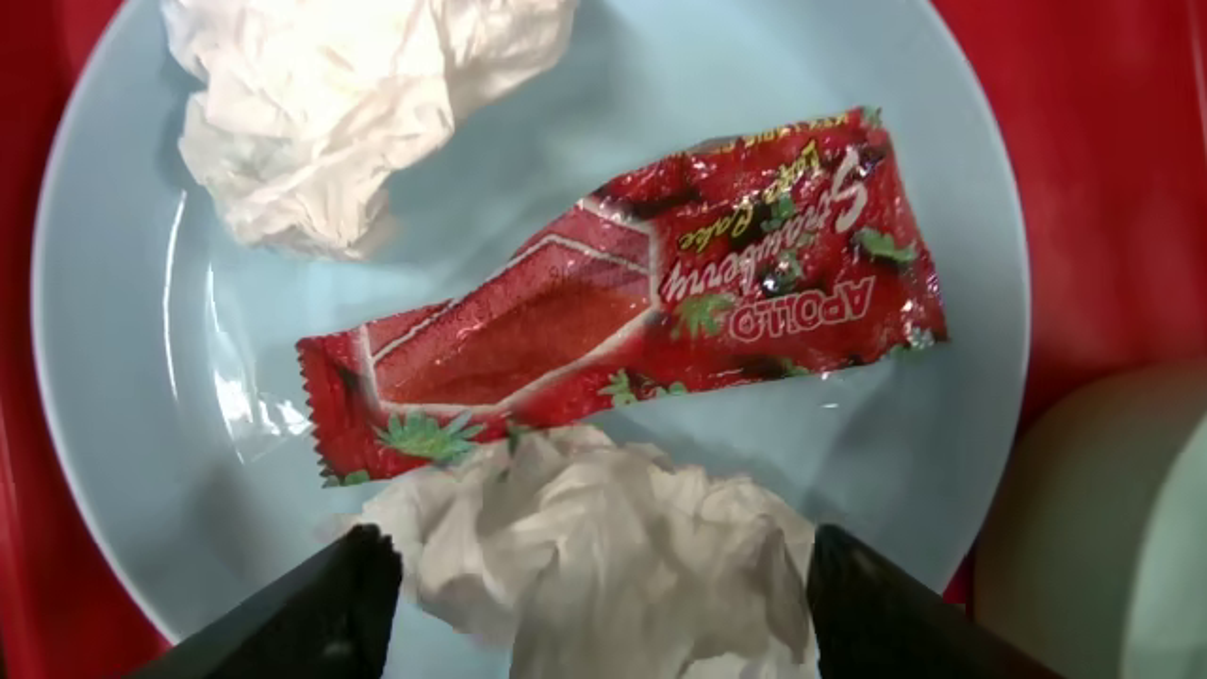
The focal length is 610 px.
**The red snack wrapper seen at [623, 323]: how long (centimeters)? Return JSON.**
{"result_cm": 13}

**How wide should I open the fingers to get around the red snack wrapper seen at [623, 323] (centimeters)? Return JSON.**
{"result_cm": 4}

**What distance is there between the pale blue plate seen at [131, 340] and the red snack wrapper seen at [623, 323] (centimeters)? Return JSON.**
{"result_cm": 9}

